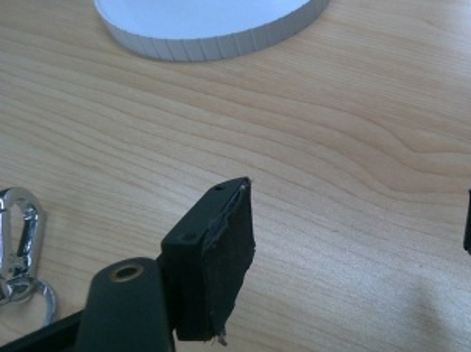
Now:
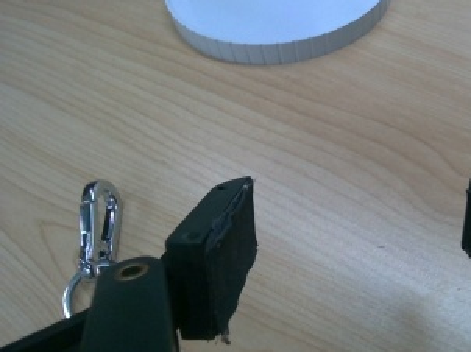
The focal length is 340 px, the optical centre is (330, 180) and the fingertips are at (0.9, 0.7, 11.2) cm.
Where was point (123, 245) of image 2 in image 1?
[45, 260]
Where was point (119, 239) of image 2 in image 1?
[40, 253]
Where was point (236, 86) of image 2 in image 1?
[175, 84]
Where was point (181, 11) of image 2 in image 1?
[112, 12]
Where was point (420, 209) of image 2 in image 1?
[374, 189]
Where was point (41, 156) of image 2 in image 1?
out of view
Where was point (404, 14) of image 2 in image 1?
[347, 4]
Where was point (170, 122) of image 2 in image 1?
[102, 125]
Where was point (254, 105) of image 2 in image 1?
[195, 101]
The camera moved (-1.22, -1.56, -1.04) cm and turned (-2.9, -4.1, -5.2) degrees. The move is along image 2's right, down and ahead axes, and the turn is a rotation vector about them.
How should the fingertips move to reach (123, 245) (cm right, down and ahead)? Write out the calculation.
Same point in image 1: (45, 260)
Lens distortion: small
Corrected for the turn = (45, 260) rotated by (2.9, 4.1, 5.2) degrees = (81, 215)
Disparity in x = 81 - 123 = -42 px
Pixels from centre = 81 - 330 = -249 px
Depth = (focal length * move right - pixels from centre * move ahead) / disparity = (340 * (-1.22) - (-249) * (-1.04)) / (-42) = (-414.8 - 258.96) / (-42) = -673.76 / (-42) = 16.0 cm
Right of the camera = (x - centre x) * depth / focal length = (123 - 330) * 16.0 / 340 = -9.7 cm
Down from the camera = (y - centre y) * depth / focal length = (245 - 180) * 16.0 / 340 = 3.1 cm
Offset = (right, down, depth) - fingertips = (-9.7, 3.1, 16.0) - (0.9, 0.7, 11.2) = (-10.6, 2.4, 4.8) cm
Would the fingertips close on that exact spot? no
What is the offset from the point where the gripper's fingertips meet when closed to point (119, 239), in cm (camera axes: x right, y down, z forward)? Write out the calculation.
Same point in image 1: (40, 253)
Lens distortion: small
Corrected for the turn = (40, 253) rotated by (2.9, 4.1, 5.2) degrees = (77, 208)
Disparity in x = 77 - 119 = -42 px
Pixels from centre = 77 - 330 = -253 px
Depth = (focal length * move right - pixels from centre * move ahead) / disparity = (340 * (-1.22) - (-253) * (-1.04)) / (-42) = (-414.8 - 263.12) / (-42) = -677.92 / (-42) = 16.1 cm
Right of the camera = (x - centre x) * depth / focal length = (119 - 330) * 16.1 / 340 = -10.0 cm
Down from the camera = (y - centre y) * depth / focal length = (239 - 180) * 16.1 / 340 = 2.8 cm
Offset = (right, down, depth) - fingertips = (-10.0, 2.8, 16.1) - (0.9, 0.7, 11.2) = (-10.9, 2.1, 4.9) cm
Would the fingertips close on that exact spot? no
